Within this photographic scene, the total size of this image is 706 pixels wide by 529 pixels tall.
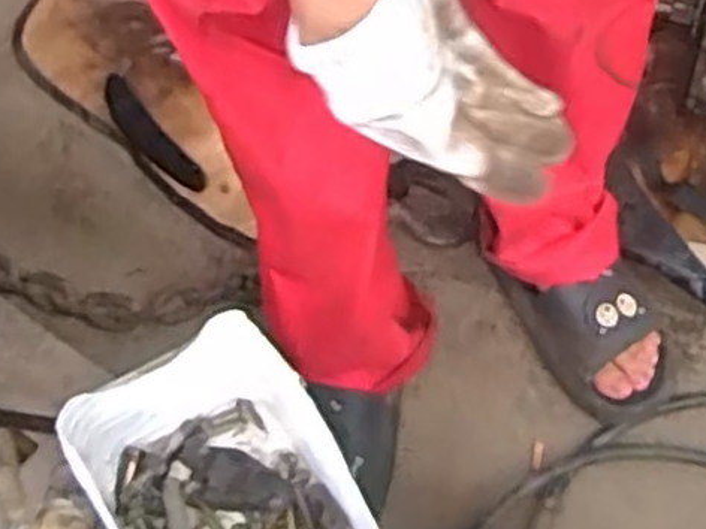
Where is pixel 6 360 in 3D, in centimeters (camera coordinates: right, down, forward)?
(-23.0, 6.4, 68.9)

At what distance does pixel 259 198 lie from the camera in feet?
2.46

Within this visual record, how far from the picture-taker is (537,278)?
2.991 ft

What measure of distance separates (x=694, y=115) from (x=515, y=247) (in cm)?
34.9

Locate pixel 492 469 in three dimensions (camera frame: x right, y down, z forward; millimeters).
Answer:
(132, 193, 919)

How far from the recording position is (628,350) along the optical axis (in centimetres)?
89.9

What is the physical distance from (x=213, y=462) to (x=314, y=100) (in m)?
0.24

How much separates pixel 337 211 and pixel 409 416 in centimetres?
30.5

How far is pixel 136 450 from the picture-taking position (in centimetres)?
63.5

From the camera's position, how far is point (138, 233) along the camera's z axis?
1072mm

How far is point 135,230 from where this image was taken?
1076 mm

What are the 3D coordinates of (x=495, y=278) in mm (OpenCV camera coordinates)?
(148, 14, 1007)

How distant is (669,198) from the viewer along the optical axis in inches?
41.13

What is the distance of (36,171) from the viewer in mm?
1137

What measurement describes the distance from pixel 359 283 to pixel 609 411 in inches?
11.51

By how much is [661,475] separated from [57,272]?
0.62m

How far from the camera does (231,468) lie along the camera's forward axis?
0.63m

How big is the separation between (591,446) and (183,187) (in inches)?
20.66
